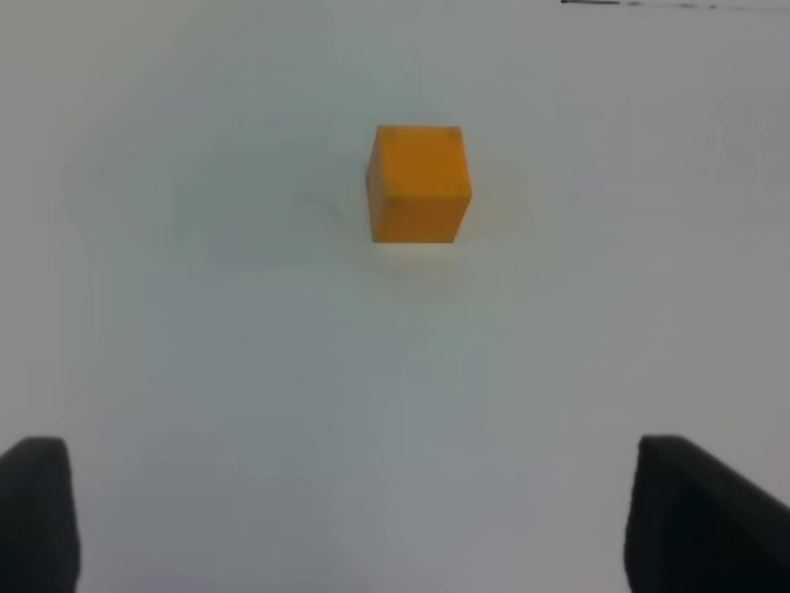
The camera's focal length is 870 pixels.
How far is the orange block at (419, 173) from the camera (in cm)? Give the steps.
Actual size ≈ 5.1 cm
Endpoints: (419, 127), (419, 242)
Size in the image = 242 − 127 = 115 px
Depth = focal length × actual size ÷ size in the image = 870 × 5.1 ÷ 115 = 38.6 cm
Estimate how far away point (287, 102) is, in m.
0.44
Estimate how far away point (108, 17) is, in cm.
46.5
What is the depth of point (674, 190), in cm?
43.0
